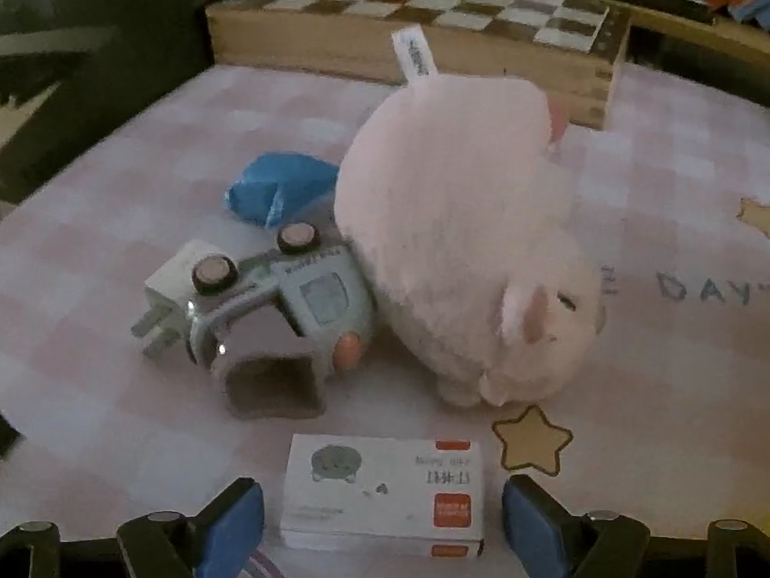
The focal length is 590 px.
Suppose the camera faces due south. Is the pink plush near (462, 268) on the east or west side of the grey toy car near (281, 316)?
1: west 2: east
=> 1
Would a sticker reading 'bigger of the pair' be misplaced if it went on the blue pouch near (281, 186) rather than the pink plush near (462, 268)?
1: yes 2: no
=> 1
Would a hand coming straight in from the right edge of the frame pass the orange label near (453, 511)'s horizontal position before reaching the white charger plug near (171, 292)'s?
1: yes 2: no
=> 1
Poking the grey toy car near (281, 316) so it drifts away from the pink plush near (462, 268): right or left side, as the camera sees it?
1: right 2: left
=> 1
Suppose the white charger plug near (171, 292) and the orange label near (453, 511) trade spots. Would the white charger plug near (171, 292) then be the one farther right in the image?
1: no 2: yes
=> 2
